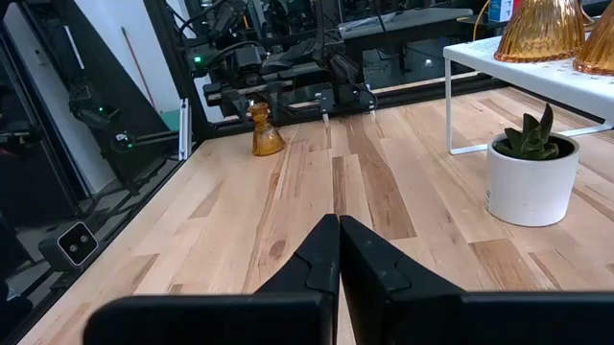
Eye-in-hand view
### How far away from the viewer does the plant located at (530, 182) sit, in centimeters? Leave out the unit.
29.0

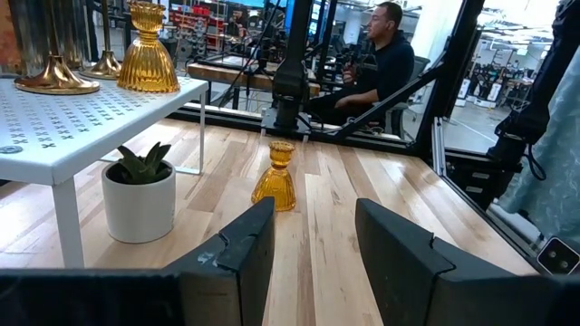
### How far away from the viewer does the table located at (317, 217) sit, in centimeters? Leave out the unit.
44.5

